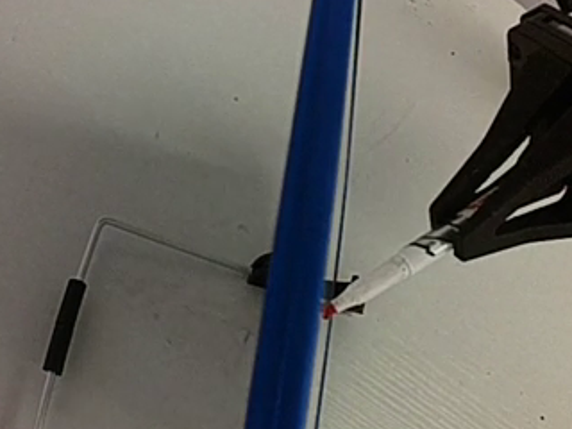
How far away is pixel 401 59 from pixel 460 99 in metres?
0.066

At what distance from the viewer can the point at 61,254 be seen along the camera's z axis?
33.7cm

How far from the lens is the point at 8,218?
33.4cm

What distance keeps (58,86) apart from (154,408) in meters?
0.225

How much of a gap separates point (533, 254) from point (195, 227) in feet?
0.924

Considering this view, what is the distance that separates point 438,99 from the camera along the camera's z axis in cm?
52.7

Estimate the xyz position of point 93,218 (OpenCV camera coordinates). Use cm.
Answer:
(-11.6, 0.3, 35.6)

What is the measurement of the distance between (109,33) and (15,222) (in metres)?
0.172

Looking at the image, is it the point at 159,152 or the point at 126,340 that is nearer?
the point at 126,340

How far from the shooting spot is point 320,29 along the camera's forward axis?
0.237 ft

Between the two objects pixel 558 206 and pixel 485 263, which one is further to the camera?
pixel 485 263

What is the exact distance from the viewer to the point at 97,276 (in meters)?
0.339

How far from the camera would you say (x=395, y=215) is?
0.441 meters

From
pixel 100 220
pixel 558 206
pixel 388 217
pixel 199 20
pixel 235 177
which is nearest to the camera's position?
pixel 558 206

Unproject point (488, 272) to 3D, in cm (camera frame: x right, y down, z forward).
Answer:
(15.6, 4.5, 44.9)

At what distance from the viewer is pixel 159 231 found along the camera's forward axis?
0.368 metres

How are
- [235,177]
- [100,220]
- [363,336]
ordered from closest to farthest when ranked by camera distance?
[100,220]
[363,336]
[235,177]

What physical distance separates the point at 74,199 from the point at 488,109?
385mm

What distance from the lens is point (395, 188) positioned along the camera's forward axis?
45.5cm

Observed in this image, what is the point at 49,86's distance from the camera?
38.9cm

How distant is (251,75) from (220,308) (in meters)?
0.192

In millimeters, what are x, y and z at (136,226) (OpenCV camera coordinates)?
(-91, 7, 363)

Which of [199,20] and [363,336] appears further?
[199,20]
